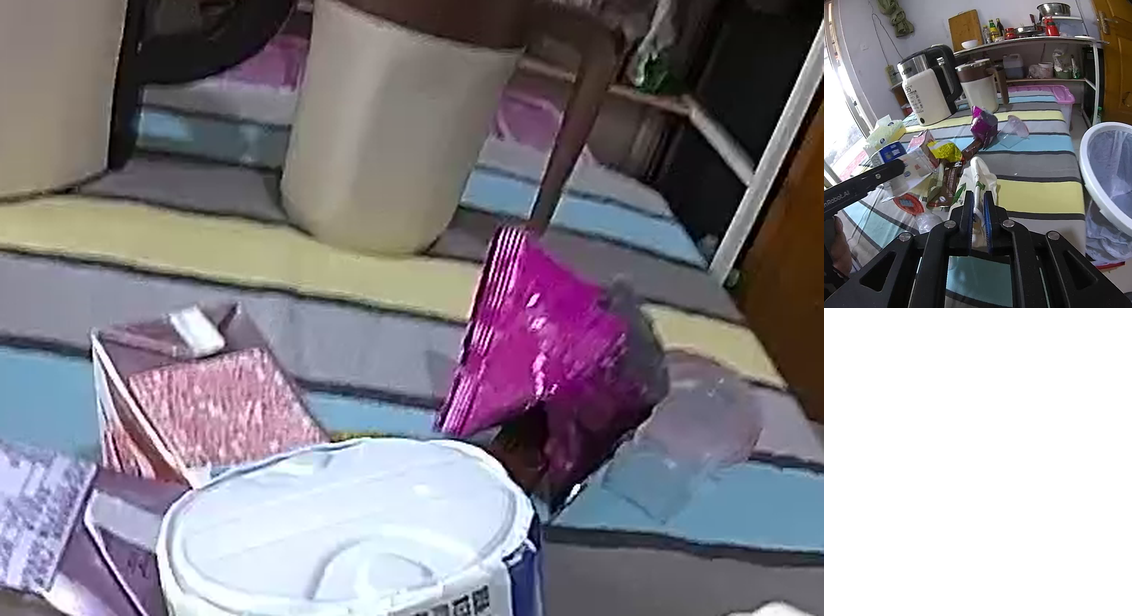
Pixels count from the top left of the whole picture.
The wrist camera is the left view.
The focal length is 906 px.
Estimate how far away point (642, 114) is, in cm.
134.3
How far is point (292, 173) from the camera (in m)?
0.355
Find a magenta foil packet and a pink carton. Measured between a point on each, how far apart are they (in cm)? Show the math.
Magenta foil packet: at (544, 341), depth ≈ 24.9 cm
Pink carton: at (205, 397), depth ≈ 18.5 cm
Difference across the image ≈ 8.4 cm
Depth difference = 24.9 - 18.5 = 6.4 cm
Straight-line distance = sqrt(difference across the image^2 + depth difference^2) = sqrt(8.4^2 + 6.4^2) = 10.6 cm
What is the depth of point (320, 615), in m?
0.091
